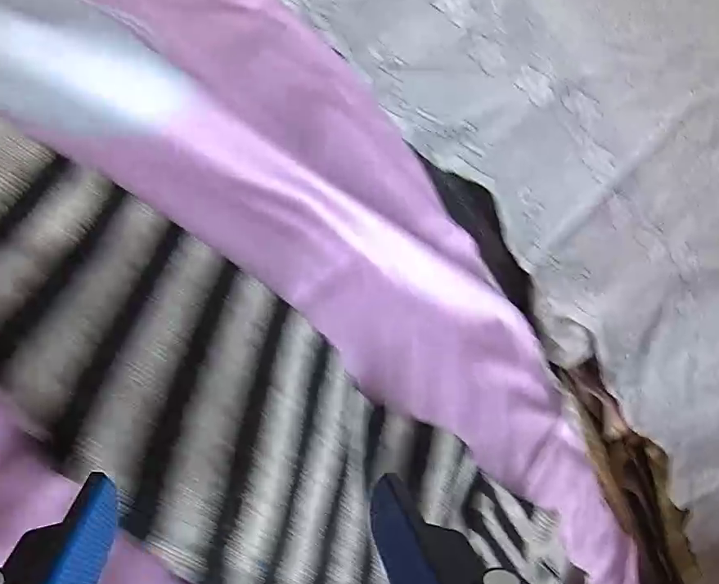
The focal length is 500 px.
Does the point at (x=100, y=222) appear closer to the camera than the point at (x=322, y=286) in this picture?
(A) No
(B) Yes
B
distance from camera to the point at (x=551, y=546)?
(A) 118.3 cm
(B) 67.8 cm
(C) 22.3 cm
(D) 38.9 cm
D
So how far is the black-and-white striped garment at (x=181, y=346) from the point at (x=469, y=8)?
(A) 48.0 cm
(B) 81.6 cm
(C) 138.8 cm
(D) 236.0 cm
A
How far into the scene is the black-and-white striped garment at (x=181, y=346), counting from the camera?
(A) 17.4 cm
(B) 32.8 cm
A
